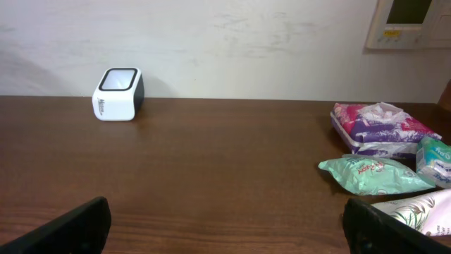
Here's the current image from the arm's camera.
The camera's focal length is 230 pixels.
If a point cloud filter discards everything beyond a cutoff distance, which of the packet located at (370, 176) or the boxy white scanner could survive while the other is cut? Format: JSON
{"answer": "the packet"}
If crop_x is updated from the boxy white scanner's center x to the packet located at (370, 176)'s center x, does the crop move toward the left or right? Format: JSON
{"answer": "right"}
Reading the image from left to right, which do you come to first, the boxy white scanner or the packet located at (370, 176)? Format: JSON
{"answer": "the boxy white scanner"}
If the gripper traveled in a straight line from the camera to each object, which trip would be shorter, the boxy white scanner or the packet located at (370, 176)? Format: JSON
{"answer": "the packet"}
